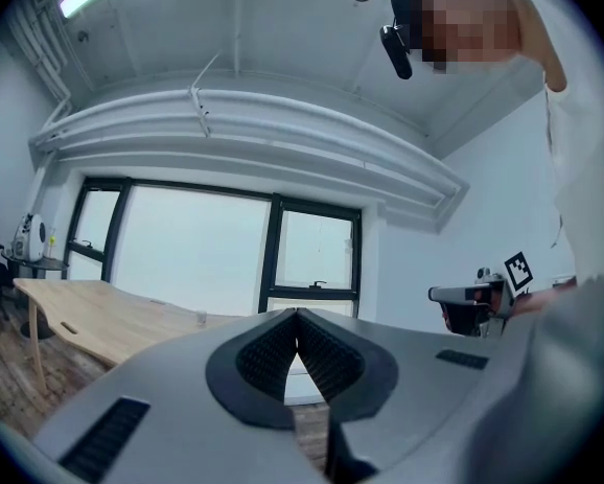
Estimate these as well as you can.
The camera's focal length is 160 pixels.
the spot at pixel 236,219 camera range	1.45 metres
range to the spot at pixel 301,208	1.53 metres
viewer distance to the spot at pixel 369,92	1.43 metres
the spot at pixel 273,85 z distance from camera	1.24 metres
camera range to the spot at pixel 254,274	1.42 metres
the spot at pixel 256,209 camera depth	1.51 metres
the spot at pixel 404,179 observed depth	1.40 metres
